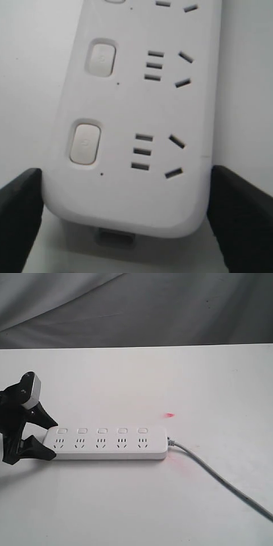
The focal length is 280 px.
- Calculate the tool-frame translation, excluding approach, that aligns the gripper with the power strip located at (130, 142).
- Right by 0.1 in / up by 0.9 in.
